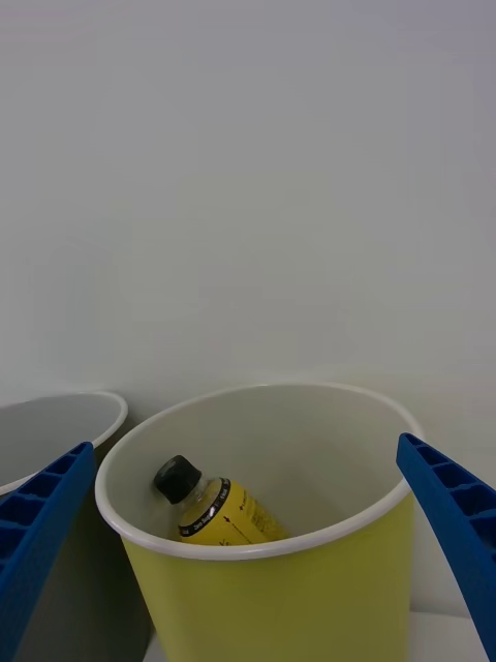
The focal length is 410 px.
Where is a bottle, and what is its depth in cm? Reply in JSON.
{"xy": [222, 508], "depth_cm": 24.6}
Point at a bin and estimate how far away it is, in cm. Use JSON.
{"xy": [279, 596], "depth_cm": 18.3}
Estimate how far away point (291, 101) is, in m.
0.302
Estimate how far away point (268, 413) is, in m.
0.358
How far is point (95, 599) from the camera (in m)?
0.316
